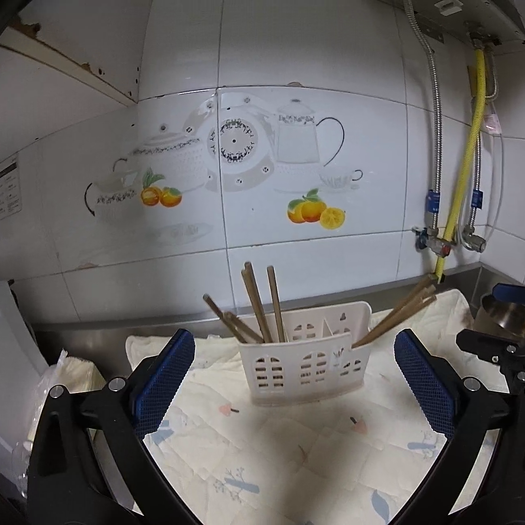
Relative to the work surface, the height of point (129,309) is 0.13 m.
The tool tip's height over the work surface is 0.27 m.
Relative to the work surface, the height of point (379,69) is 0.53 m.
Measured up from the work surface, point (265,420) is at 0.00 m.
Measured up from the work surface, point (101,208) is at 0.31 m.
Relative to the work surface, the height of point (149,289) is 0.16 m.
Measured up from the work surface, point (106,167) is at 0.37 m.
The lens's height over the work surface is 0.35 m.
